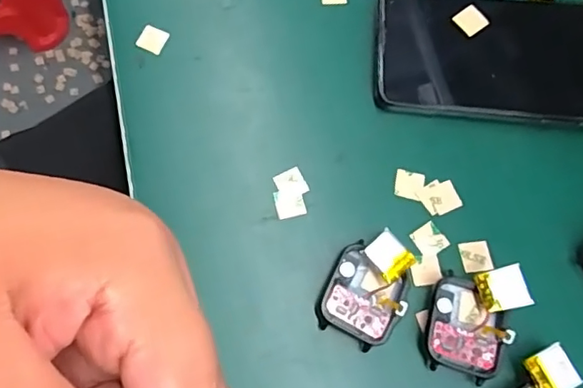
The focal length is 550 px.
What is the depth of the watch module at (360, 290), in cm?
27.8
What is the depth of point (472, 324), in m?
0.263
